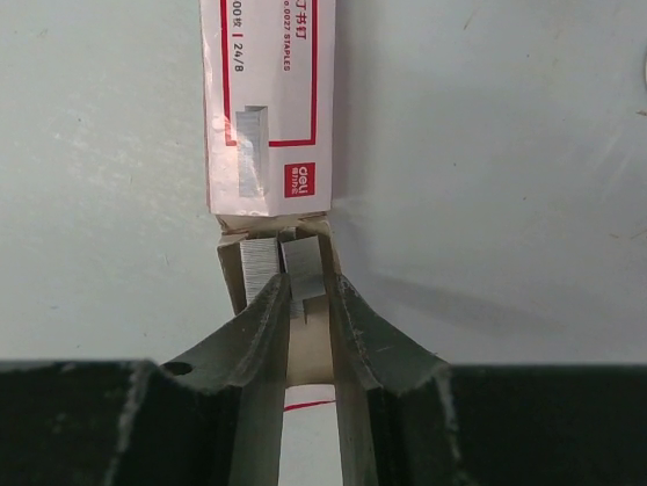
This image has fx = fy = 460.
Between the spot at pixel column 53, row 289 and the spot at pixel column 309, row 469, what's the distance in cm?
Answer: Roughly 12.5 cm
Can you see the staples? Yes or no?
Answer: Yes
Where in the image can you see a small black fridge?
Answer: The camera can't see the small black fridge from here.
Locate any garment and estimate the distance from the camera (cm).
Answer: I can't see the garment here.
